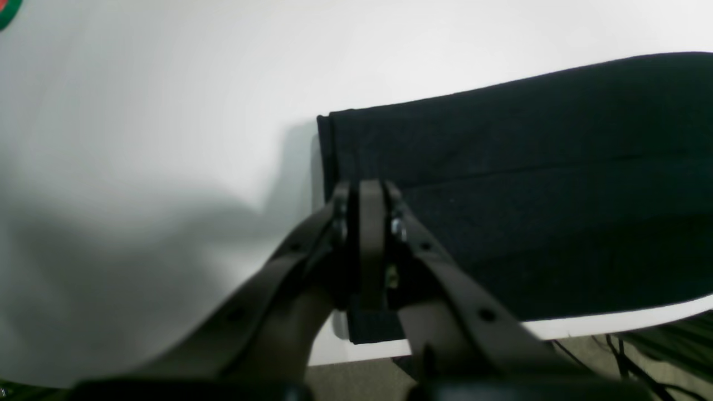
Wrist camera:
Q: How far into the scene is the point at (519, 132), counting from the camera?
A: 8.7 inches
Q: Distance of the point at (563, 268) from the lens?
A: 8.0 inches
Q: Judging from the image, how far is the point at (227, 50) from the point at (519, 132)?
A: 9.3 inches
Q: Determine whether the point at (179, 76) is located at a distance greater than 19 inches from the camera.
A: no
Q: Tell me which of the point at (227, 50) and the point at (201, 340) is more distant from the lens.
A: the point at (227, 50)
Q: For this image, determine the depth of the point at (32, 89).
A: 9.7 inches
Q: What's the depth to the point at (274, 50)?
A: 9.5 inches
